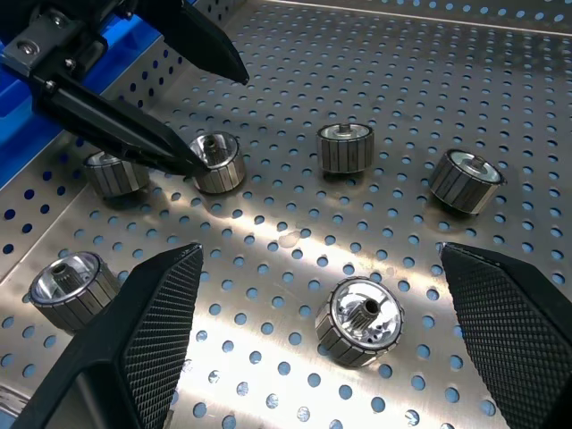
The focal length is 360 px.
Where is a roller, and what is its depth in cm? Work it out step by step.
Position in the image: (362, 320)
Edge pixels: (333, 359), (385, 289)
Span in pixels = sqrt((385 - 333)**2 + (359 - 289)**2) = 87 px
True span ~ 4.3 cm
Distance = focal length * true span / span in pixels = 360 * 4.3 / 87 = 17.8 cm
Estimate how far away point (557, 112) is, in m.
0.283
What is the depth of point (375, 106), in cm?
29.5
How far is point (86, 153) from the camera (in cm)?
25.2
